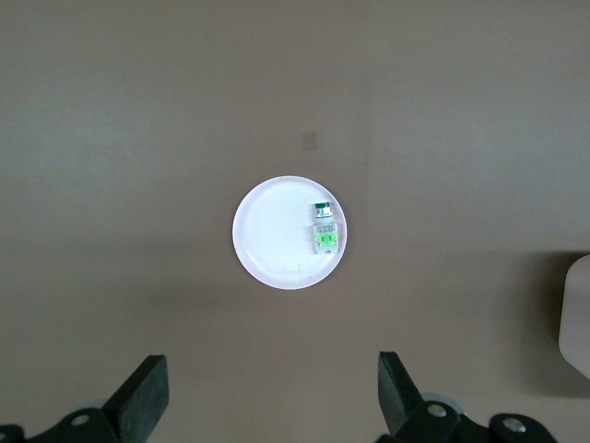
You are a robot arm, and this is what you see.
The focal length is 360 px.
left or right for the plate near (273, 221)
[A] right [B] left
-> B
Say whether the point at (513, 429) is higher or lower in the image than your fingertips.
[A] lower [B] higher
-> A
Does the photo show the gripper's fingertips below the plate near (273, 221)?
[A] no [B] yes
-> B
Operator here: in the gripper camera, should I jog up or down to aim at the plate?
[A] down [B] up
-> B
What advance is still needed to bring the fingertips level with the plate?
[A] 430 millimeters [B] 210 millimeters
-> A
